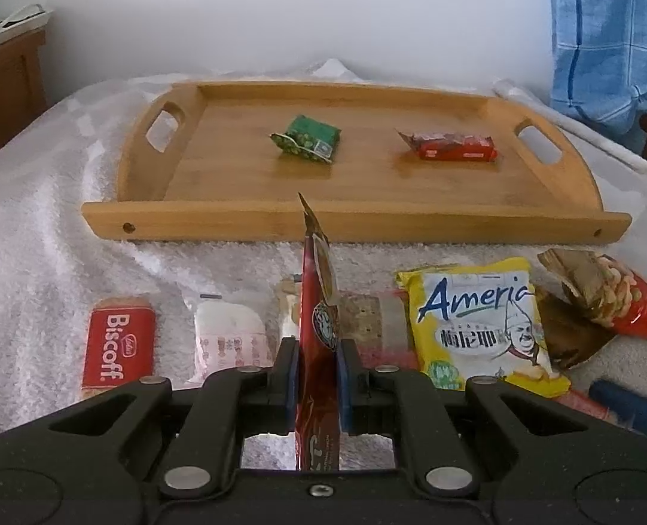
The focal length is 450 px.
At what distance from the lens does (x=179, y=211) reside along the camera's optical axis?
0.254m

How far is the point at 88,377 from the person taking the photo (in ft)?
0.632

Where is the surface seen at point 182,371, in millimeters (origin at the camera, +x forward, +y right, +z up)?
(207, -69, -54)

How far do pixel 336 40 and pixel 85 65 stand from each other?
16.75 inches

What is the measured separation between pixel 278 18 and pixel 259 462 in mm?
629

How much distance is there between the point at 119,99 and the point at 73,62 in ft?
0.836

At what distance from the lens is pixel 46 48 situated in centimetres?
59.7

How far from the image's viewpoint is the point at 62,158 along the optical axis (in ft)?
1.189

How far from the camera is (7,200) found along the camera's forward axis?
0.316 m

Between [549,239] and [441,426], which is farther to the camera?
[549,239]

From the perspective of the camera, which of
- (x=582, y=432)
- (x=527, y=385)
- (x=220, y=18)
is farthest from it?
(x=220, y=18)

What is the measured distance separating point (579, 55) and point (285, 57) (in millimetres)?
463

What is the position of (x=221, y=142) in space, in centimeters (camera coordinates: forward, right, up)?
(36.7, -8.7, 10.3)

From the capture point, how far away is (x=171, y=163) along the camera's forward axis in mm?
327

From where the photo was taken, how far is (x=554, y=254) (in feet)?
0.801

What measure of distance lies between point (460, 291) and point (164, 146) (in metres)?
0.261

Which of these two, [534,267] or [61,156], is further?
[61,156]

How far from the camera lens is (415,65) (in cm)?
65.7

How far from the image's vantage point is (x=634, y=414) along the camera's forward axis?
0.165 meters

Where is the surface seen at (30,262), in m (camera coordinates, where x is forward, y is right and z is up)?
(0.256, -0.198, -0.002)

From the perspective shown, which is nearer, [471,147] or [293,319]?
[293,319]

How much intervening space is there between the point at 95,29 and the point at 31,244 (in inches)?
20.32

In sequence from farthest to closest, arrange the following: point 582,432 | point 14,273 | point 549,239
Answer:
1. point 549,239
2. point 14,273
3. point 582,432
